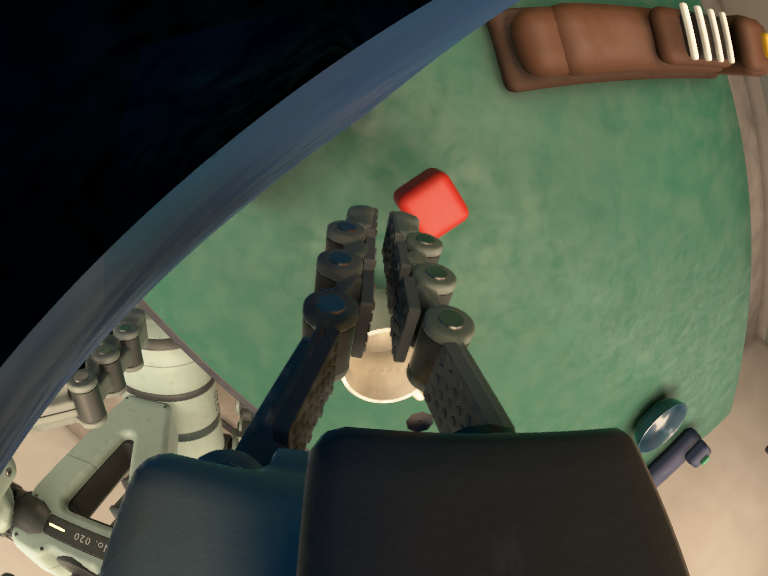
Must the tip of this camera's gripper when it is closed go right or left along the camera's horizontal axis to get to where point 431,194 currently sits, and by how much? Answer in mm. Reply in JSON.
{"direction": "right", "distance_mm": 35}

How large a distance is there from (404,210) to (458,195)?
0.136 feet

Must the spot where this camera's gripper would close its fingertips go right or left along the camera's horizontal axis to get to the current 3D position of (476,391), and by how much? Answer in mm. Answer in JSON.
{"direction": "right", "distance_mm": 23}

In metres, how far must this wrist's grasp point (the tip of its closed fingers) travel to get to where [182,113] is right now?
0.148

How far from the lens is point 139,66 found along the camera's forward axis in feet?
0.303

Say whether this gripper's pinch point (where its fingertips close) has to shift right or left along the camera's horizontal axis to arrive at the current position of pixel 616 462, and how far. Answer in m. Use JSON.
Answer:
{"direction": "right", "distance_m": 0.022}

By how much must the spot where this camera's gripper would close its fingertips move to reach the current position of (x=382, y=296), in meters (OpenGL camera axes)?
(0.000, -0.026, -0.246)

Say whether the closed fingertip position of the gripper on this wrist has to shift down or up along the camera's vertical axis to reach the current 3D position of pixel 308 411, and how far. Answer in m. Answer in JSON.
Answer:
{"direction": "down", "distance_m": 0.043}

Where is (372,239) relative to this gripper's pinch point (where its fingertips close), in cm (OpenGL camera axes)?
(-0.3, 0.1, 1.9)

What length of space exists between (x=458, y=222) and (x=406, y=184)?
50 mm

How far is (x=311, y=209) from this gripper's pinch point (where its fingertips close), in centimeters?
24.4

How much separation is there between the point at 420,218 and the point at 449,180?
35 millimetres

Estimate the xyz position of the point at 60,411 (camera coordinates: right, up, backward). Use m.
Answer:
(-0.137, -0.052, -0.100)

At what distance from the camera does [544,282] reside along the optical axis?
1.440 feet

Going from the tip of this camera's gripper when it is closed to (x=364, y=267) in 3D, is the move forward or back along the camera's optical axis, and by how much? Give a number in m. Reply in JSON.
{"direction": "back", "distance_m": 0.030}

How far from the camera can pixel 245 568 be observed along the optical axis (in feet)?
0.092

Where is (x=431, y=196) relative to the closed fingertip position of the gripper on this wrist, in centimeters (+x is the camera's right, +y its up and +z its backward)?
(3.5, 4.9, -9.8)

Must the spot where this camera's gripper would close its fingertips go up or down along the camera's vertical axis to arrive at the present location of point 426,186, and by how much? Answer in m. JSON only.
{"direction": "up", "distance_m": 0.056}

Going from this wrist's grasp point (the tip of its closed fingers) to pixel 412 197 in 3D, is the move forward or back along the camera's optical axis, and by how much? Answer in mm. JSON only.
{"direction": "forward", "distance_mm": 98}

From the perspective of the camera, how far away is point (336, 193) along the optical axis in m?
0.366
